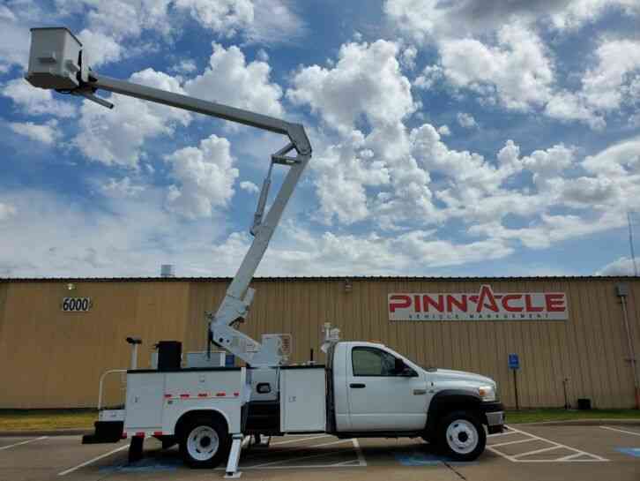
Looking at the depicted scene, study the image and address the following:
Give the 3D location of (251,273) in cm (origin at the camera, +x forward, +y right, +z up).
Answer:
(1021, -139, -66)

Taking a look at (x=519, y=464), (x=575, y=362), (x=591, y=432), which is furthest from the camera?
(x=575, y=362)

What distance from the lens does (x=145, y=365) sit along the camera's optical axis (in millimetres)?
16844

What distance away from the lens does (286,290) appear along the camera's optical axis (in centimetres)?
1712

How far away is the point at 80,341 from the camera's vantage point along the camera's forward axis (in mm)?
17078

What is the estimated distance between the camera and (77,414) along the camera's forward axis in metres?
15.6

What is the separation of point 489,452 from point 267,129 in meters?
7.79

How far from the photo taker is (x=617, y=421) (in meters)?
13.1

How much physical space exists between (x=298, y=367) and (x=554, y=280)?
11.8 metres

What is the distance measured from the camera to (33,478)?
7781mm

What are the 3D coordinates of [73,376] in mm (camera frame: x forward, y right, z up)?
(16766, -8231, -4535)

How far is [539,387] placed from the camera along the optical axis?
16.3 m

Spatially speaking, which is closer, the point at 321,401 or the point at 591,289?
the point at 321,401

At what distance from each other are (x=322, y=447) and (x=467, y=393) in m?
3.42

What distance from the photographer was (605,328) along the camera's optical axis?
16.7 meters

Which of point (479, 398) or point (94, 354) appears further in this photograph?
point (94, 354)

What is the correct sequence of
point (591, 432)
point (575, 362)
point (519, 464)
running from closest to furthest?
point (519, 464), point (591, 432), point (575, 362)

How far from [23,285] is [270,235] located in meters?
12.0

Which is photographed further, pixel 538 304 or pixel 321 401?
pixel 538 304

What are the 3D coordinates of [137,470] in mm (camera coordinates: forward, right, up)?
(8281, -3004, -3797)

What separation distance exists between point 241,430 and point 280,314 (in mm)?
8490

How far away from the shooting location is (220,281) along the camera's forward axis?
17344mm

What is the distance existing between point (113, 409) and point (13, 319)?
11385 mm
